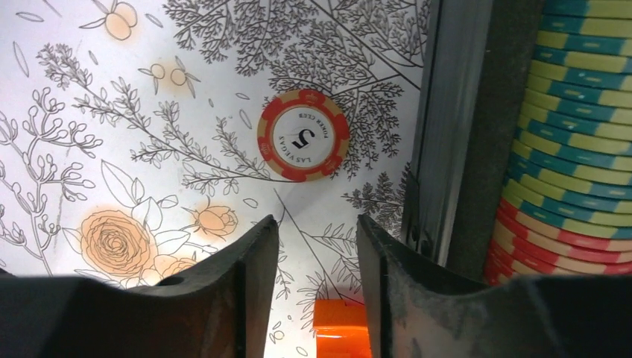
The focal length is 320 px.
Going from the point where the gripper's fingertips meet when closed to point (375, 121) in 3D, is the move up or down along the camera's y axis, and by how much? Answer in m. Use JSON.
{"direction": "up", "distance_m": 0.044}

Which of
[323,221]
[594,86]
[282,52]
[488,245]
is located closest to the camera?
[594,86]

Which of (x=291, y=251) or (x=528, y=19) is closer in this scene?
(x=528, y=19)

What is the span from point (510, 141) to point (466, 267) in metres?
0.040

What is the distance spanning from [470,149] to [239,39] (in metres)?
0.098

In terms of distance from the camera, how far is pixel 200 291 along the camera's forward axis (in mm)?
64

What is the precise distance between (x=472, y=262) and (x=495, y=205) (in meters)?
0.019

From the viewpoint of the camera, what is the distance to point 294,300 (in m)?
0.169

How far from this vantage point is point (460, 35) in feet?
0.279

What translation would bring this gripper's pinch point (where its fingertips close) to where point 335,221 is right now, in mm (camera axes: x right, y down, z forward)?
(9, 0, 4)

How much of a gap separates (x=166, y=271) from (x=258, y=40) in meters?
0.124

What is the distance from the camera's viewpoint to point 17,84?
14.1cm

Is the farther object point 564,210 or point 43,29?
point 43,29

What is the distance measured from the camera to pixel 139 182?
0.501ft

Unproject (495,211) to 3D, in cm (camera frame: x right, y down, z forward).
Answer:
(5.2, 0.8, 9.3)

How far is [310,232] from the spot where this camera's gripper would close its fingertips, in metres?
0.009

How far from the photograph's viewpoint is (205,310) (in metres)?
0.052

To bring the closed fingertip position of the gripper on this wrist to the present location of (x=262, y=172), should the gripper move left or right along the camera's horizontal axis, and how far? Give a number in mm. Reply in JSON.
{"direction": "left", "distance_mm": 25}

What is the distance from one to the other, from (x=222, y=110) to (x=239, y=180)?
3.2cm

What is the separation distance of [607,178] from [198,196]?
0.147 meters

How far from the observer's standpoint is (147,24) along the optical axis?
0.130m

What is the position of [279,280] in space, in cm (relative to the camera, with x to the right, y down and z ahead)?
(-2.0, 5.0, 16.6)

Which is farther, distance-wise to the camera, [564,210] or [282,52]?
[282,52]

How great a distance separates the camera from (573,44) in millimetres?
71

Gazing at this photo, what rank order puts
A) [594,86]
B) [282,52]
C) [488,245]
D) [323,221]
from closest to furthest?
[594,86] → [488,245] → [282,52] → [323,221]

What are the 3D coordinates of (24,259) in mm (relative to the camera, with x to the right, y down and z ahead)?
(-157, 41, 171)

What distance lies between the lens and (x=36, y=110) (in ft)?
0.474
